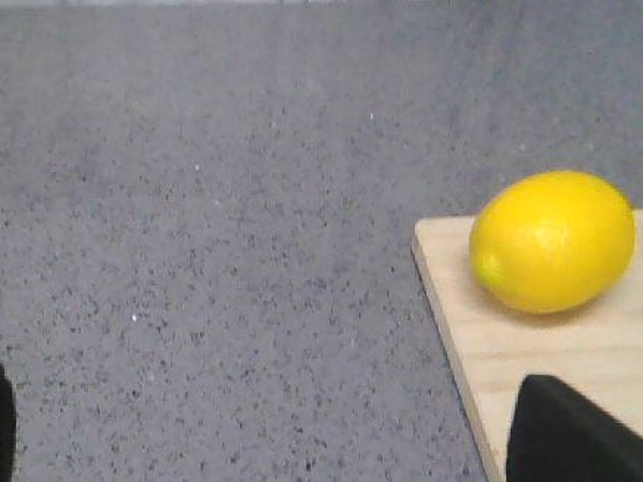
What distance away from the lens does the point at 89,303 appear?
383mm

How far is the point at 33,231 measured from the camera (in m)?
0.42

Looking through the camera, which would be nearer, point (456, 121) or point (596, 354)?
point (596, 354)

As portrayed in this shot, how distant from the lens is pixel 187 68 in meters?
0.56

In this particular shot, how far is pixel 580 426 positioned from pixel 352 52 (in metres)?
0.53

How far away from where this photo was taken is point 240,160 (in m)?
0.48

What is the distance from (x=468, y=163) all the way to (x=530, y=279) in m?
0.17

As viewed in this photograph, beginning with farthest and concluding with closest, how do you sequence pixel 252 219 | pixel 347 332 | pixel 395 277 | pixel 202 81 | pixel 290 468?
pixel 202 81 > pixel 252 219 > pixel 395 277 > pixel 347 332 > pixel 290 468

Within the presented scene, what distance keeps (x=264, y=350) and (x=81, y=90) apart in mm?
281

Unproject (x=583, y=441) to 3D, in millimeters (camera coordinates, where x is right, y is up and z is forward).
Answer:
(31, -24, 92)

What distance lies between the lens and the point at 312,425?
1.112ft

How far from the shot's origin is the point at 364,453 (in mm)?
330

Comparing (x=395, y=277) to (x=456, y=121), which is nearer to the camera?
(x=395, y=277)

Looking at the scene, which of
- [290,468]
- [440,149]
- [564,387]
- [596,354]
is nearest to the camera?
[564,387]

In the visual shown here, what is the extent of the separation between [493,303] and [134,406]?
0.602 ft

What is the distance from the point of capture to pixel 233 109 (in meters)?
0.52

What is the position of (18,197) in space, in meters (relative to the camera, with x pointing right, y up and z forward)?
(-0.189, 0.027, 0.442)

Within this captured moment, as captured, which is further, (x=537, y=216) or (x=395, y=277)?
(x=395, y=277)

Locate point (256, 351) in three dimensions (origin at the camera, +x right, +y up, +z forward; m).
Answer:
(-0.033, -0.056, 0.367)

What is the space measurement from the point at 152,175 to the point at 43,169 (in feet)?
0.23

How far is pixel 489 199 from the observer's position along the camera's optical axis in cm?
46.6

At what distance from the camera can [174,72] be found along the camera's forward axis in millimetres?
559

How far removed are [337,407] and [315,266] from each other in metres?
0.09
